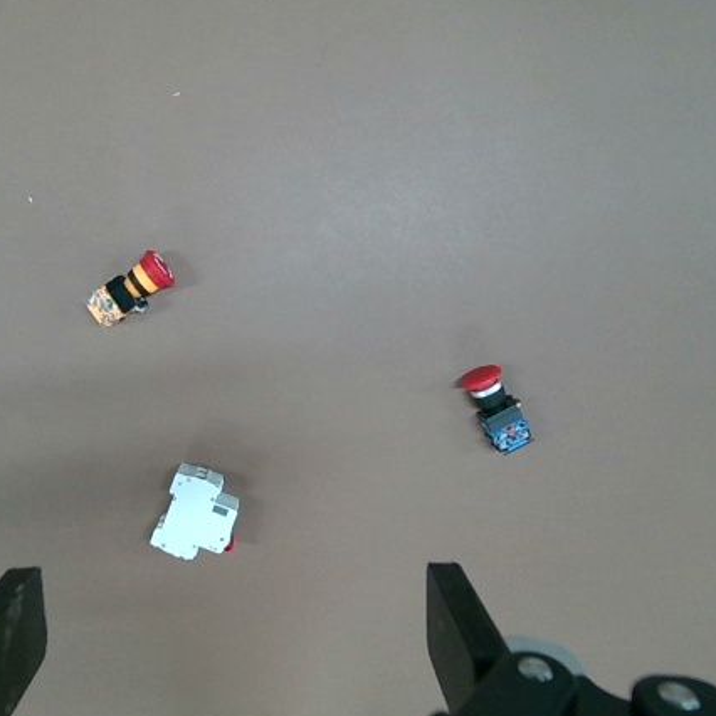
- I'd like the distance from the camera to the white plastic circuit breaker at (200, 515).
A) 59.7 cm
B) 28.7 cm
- A
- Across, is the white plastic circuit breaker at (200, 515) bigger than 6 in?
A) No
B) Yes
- A
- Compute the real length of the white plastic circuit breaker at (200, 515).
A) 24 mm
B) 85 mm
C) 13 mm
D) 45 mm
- B
